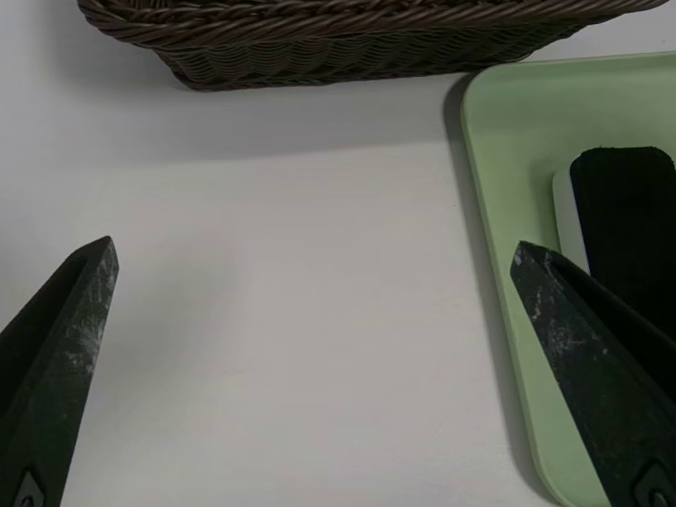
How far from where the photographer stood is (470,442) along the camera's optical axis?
0.290 m

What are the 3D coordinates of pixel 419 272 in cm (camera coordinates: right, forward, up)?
(4.6, 31.8, -1.1)

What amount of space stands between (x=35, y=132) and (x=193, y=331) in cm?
16.5

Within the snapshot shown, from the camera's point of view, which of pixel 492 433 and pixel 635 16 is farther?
pixel 635 16

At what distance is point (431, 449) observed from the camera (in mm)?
286

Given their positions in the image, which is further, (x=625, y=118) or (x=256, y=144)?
(x=625, y=118)

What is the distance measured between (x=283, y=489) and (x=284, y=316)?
0.092m

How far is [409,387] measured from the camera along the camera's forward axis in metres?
0.295

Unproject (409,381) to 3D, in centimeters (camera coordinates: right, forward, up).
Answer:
(3.8, 29.6, -7.0)

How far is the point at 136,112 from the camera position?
0.331 m

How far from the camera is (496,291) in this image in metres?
0.320

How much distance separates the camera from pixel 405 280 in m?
0.315

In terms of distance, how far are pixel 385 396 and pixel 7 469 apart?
0.806 feet

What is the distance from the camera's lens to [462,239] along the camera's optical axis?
32.8cm

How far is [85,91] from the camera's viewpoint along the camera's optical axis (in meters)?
0.331

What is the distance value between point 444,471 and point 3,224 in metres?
0.288

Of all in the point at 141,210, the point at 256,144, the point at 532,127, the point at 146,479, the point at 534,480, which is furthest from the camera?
the point at 532,127

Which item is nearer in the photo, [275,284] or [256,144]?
[275,284]

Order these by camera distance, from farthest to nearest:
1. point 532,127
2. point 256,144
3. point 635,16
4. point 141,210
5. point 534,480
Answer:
point 635,16 → point 532,127 → point 256,144 → point 141,210 → point 534,480

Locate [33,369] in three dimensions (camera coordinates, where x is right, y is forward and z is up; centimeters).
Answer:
(-4.6, 7.4, -1.7)

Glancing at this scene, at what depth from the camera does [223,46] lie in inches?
9.95

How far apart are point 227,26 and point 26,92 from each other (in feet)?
0.574

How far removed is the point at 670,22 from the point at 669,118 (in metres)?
0.082
